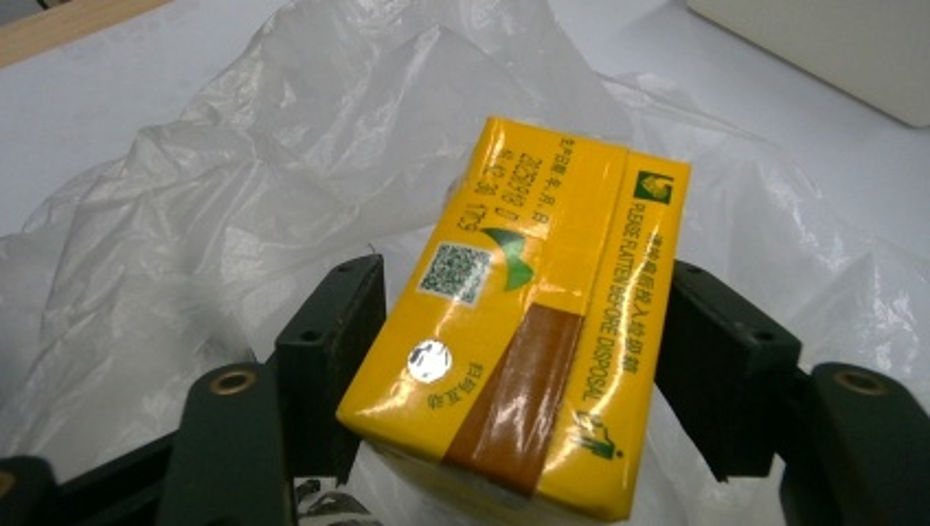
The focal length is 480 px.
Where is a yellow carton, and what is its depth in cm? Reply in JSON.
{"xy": [501, 389], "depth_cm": 5.9}
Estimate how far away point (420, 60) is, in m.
0.273
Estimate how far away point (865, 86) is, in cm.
23.7
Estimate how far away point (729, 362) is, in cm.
6.9
